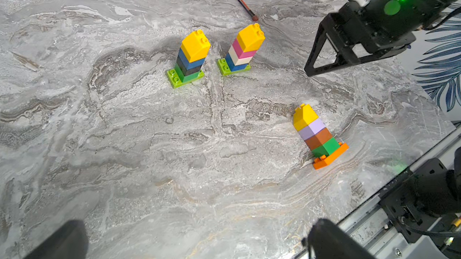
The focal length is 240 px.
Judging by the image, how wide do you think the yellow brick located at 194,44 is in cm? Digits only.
4.1
